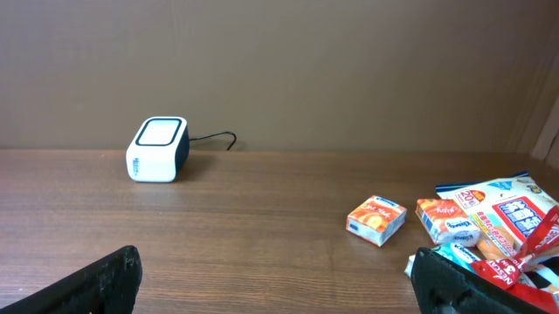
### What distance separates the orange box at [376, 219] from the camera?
about 0.367 metres

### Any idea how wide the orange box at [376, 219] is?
about 0.058 metres

